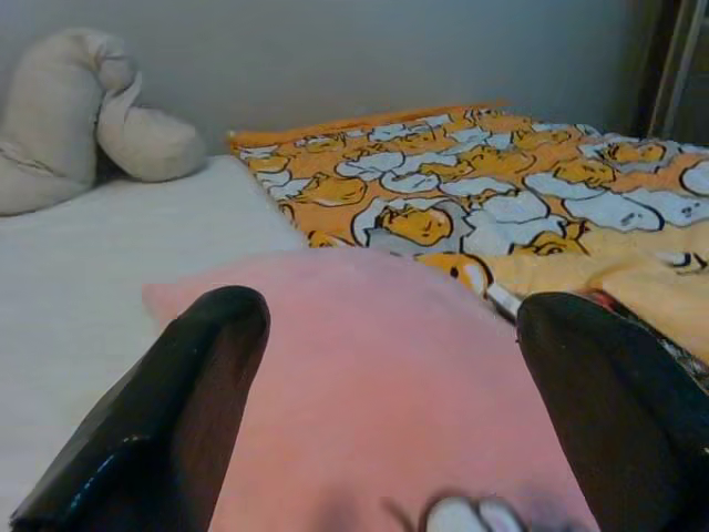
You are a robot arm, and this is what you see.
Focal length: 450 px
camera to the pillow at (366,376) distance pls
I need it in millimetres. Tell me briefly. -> The camera is 201mm from the pillow at (366,376).
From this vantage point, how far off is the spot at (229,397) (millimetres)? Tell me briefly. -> It's about 82mm away.
